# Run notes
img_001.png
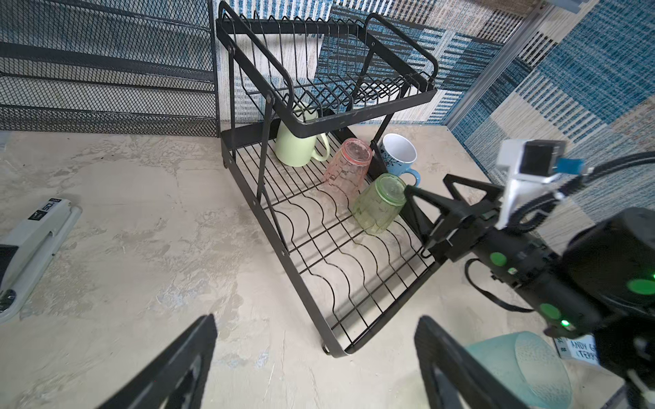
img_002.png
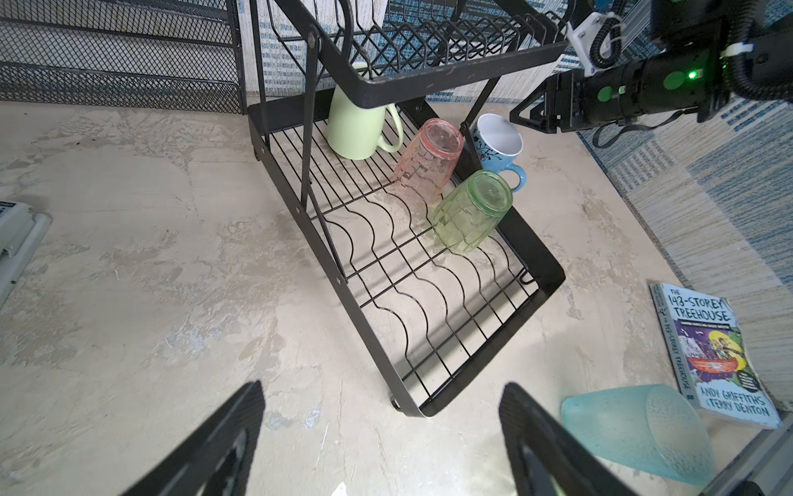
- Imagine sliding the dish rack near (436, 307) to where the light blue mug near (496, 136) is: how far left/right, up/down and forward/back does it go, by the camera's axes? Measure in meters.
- 0.117 m to the right, then 0.247 m up, then 0.080 m forward.
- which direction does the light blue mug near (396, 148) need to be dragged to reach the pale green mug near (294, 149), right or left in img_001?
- Left.
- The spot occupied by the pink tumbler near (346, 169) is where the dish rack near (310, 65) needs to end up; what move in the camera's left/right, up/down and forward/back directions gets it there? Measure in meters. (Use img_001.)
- 0.072 m to the right, then 0.232 m down, then 0.082 m back.
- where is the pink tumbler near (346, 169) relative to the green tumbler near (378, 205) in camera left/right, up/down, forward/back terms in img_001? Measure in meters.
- 0.053 m to the left, then 0.064 m up, then 0.035 m forward.
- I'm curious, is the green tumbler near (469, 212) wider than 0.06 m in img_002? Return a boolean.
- True
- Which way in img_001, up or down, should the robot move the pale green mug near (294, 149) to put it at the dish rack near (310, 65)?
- Up.
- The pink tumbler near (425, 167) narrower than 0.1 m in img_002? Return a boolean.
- True
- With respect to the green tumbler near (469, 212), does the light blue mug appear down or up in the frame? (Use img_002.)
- Up.
